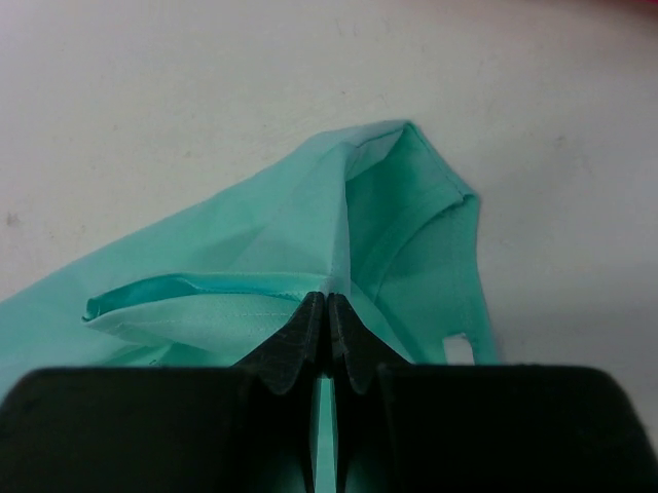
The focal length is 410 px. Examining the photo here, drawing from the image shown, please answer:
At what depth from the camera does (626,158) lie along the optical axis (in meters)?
0.199

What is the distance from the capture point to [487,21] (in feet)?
0.762

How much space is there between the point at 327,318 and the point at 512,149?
6.18 inches

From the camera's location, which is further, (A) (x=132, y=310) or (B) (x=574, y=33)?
(A) (x=132, y=310)

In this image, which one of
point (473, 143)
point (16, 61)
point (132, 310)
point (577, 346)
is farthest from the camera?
point (16, 61)

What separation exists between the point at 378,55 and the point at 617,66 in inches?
5.09

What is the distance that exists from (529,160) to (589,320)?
87 mm

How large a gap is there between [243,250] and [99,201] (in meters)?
0.155

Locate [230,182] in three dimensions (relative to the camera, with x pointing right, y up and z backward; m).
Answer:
(-0.067, 0.044, -0.283)

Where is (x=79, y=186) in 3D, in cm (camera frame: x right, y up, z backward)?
(-20.9, 5.0, -34.0)

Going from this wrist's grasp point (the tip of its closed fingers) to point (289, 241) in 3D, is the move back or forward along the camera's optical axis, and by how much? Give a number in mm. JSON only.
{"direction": "forward", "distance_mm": 84}

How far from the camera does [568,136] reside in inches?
8.27

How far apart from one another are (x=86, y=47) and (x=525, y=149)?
14.78 inches

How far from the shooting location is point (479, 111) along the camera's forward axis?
22.8 centimetres

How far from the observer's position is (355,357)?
0.276ft

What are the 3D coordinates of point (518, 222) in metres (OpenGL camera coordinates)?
(0.102, 0.012, -0.214)

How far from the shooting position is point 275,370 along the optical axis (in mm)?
77

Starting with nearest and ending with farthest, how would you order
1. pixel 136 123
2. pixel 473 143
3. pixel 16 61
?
pixel 473 143 < pixel 136 123 < pixel 16 61

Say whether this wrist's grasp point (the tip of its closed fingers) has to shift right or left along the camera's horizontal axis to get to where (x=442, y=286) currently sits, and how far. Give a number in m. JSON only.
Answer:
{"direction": "right", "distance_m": 0.067}

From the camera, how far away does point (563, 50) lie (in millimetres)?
216

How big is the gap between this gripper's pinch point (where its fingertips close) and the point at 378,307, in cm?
9.1

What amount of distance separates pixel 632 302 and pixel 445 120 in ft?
0.438

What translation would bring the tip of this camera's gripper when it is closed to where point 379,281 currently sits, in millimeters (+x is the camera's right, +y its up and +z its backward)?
(33, -2, -83)

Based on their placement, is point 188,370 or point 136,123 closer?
point 188,370

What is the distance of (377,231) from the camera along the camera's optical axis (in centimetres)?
23.8

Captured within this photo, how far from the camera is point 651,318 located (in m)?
0.188

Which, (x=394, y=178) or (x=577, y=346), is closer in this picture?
(x=577, y=346)
